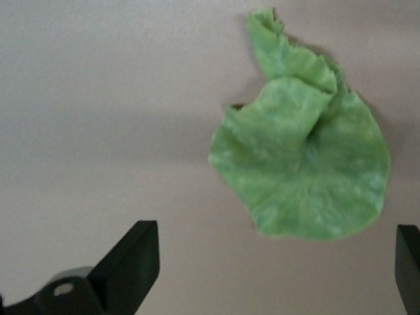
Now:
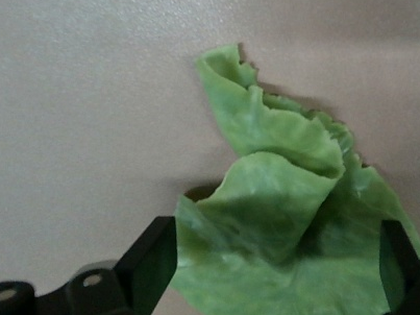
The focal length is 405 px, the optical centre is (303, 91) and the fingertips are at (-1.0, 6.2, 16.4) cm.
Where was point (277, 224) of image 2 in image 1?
[293, 125]
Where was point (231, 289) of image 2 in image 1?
[258, 172]
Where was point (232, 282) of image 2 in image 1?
[259, 167]
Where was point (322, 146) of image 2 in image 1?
[324, 75]
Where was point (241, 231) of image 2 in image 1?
[267, 130]
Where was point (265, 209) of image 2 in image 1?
[285, 114]
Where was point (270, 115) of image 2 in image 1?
[293, 52]
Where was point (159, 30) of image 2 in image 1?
out of view
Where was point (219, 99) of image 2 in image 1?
[259, 43]
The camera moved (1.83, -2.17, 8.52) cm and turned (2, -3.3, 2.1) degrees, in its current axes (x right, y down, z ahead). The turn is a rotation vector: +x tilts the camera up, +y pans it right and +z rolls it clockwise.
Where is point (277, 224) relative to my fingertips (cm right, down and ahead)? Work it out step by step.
Same point in image 1: (293, 125)
Lens distortion: small
Corrected for the turn = (293, 125) rotated by (-2, 3.3, -2.1) degrees = (318, 139)
Shift in y = 139 - 224 = -85 px
Pixels from centre = 139 - 91 = 48 px
Depth = (focal length * move down - pixels from centre * move ahead) / shift = (405 * (-2.17) - 48 * 8.52) / (-85) = (-878.85 - 408.96) / (-85) = -1287.81 / (-85) = 15.2 cm
Right of the camera = (x - centre x) * depth / focal length = (277 - 303) * 15.2 / 405 = -1.0 cm
Down from the camera = (y - centre y) * depth / focal length = (224 - 91) * 15.2 / 405 = 5.0 cm
From the fingertips = (right, down, depth) - fingertips = (-1.0, 5.0, 15.2) - (-1.0, 6.2, 16.4) = (0.0, -1.2, -1.2) cm
Between the fingers? maybe
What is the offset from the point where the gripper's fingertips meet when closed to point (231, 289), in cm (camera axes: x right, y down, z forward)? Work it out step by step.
Same point in image 1: (258, 172)
Lens distortion: small
Corrected for the turn = (258, 172) rotated by (-2, 3.3, -2.1) degrees = (284, 188)
Shift in y = 188 - 289 = -101 px
Pixels from centre = 188 - 91 = 97 px
Depth = (focal length * move down - pixels from centre * move ahead) / shift = (405 * (-2.17) - 97 * 8.52) / (-101) = (-878.85 - 826.44) / (-101) = -1705.29 / (-101) = 16.9 cm
Right of the camera = (x - centre x) * depth / focal length = (231 - 303) * 16.9 / 405 = -3.0 cm
Down from the camera = (y - centre y) * depth / focal length = (289 - 91) * 16.9 / 405 = 8.3 cm
From the fingertips = (right, down, depth) - fingertips = (-3.0, 8.3, 16.9) - (-1.0, 6.2, 16.4) = (-2.0, 2.1, 0.5) cm
Between the fingers? no
